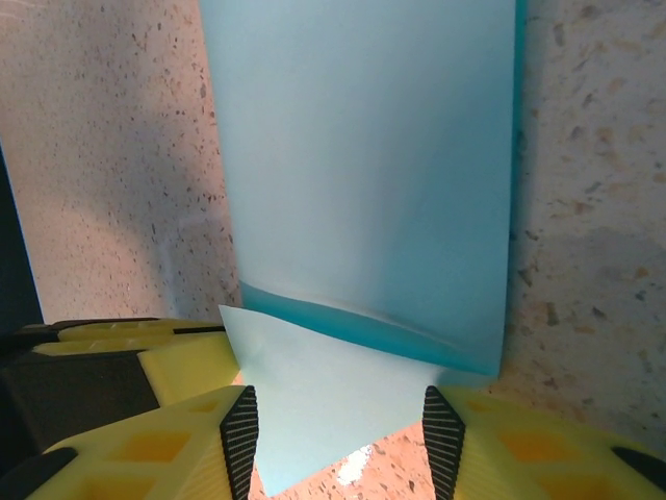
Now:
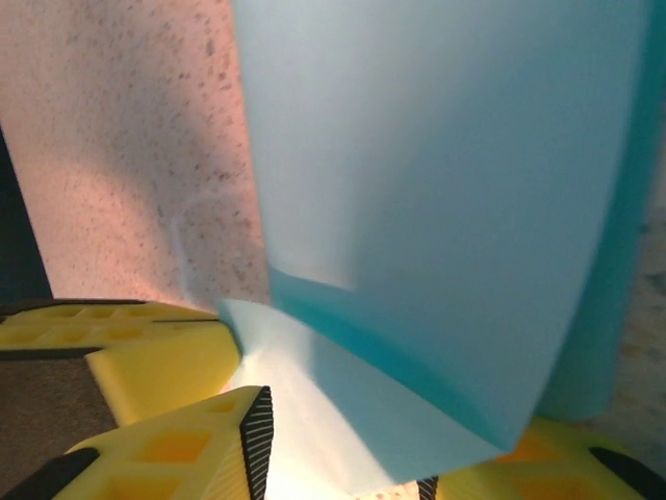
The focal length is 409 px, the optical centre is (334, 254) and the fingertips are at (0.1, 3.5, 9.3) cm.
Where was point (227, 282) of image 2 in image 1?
[212, 291]
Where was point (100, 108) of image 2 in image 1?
[103, 137]
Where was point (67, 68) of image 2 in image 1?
[73, 99]
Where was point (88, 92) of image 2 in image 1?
[92, 122]
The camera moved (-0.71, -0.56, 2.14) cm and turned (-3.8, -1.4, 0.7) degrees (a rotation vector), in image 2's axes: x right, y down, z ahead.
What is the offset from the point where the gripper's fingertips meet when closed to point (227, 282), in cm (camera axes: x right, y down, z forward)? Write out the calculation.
Match in image 1: (212, 291)
Lens distortion: small
Without the rotation = (212, 291) rotated by (3.8, 1.4, -0.7) degrees = (224, 265)
Disparity in y = 265 - 282 = -17 px
Pixels from centre = 265 - 254 = 11 px
Depth = (focal length · move down - pixels from centre · move ahead) / disparity = (409 · (-0.56) - 11 · 2.14) / (-17) = (-229.04 - 23.54) / (-17) = -252.58 / (-17) = 14.9 cm
Right of the camera = (x - centre x) · depth / focal length = (227 - 334) · 14.9 / 409 = -3.9 cm
Down from the camera = (y - centre y) · depth / focal length = (282 - 254) · 14.9 / 409 = 1.0 cm
Offset = (right, down, depth) - fingertips = (-3.9, 1.0, 14.9) - (0.1, 3.5, 9.3) = (-4.0, -2.5, 5.6) cm
If I closed now, would that point be between the fingertips? no
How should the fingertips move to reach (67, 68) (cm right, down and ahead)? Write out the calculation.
Match in image 1: (73, 99)
Lens distortion: small
Without the rotation = (73, 99) rotated by (3.8, 1.4, -0.7) degrees = (78, 73)
Disparity in x = 78 - 67 = 11 px
Pixels from centre = 78 - 334 = -256 px
Depth = (focal length · move right - pixels from centre · move ahead) / disparity = (409 · (-0.71) - (-256) · 2.14) / 11 = (-290.39 - (-547.84)) / 11 = 257.45 / 11 = 23.4 cm
Right of the camera ≈ -15.5 cm
Down from the camera ≈ -10.8 cm
Offset = (right, down, depth) - fingertips = (-15.5, -10.8, 23.4) - (0.1, 3.5, 9.3) = (-15.6, -14.3, 14.1) cm
If I closed now, would that point be between the fingertips? no
